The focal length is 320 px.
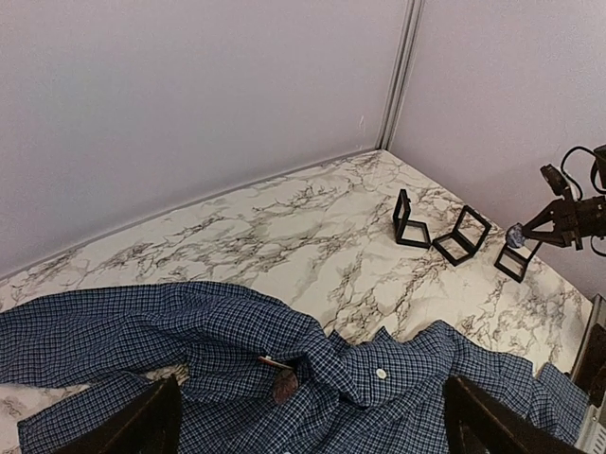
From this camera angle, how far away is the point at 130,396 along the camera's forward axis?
0.979ft

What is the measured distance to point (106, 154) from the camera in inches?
18.06

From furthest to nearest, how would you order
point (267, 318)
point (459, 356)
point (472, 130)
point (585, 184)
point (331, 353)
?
point (472, 130), point (585, 184), point (459, 356), point (267, 318), point (331, 353)

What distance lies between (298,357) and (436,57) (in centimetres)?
76.4

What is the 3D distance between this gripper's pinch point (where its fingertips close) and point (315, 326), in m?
0.244

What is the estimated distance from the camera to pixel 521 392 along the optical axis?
0.335m

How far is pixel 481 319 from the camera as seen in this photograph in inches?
18.34

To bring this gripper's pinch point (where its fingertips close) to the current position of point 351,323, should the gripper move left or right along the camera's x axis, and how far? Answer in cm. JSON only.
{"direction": "right", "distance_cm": 6.0}

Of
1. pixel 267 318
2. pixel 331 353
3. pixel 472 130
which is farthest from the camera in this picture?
pixel 472 130

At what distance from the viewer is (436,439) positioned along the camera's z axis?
0.312 metres

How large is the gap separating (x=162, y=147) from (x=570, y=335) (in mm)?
842

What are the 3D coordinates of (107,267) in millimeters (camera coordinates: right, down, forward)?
(-336, 57, 458)

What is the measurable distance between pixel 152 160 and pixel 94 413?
428 millimetres

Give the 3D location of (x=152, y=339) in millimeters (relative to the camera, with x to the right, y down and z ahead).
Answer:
(-197, 133, 354)

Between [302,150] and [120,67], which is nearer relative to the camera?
[120,67]

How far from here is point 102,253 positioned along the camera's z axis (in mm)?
478

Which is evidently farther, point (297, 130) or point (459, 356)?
point (297, 130)

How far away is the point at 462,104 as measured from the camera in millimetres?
685

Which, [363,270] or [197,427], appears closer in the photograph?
[197,427]

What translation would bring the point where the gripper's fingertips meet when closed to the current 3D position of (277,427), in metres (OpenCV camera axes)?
(-0.030, 0.129, 0.166)

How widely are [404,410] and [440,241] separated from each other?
371 mm

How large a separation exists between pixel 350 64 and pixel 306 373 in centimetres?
66.0

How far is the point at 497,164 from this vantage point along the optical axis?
0.664m

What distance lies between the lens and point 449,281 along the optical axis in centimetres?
52.4

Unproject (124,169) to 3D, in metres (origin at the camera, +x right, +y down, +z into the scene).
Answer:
(-0.330, -0.113, 0.498)

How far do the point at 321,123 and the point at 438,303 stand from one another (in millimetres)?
489

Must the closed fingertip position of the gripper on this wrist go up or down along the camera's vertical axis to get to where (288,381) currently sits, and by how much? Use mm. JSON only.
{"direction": "down", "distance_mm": 108}
